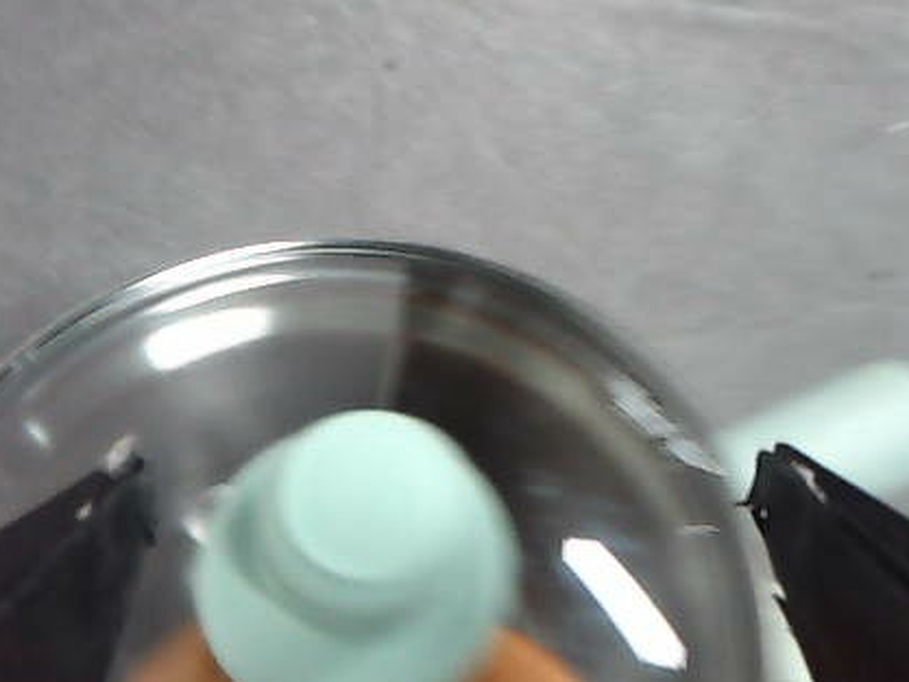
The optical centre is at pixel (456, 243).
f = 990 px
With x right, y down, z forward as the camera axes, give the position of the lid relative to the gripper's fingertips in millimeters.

(-21, 4, 16)

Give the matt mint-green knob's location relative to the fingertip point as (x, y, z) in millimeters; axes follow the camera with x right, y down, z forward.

(-14, 15, 13)

